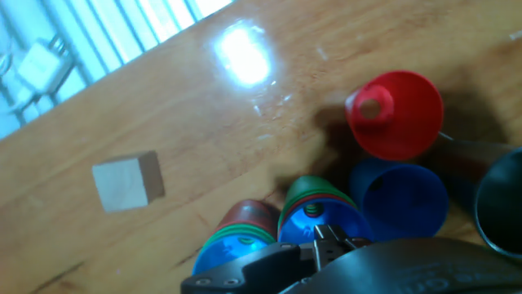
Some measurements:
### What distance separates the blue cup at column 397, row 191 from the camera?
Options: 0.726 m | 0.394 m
0.394 m

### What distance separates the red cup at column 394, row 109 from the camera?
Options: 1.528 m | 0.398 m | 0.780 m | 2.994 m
0.398 m

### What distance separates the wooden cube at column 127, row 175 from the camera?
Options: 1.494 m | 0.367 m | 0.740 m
0.367 m

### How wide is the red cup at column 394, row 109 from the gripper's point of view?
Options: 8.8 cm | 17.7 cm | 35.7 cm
8.8 cm

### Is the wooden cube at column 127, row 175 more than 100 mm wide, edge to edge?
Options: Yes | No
No

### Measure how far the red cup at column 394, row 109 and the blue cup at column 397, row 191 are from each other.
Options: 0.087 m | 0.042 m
0.087 m

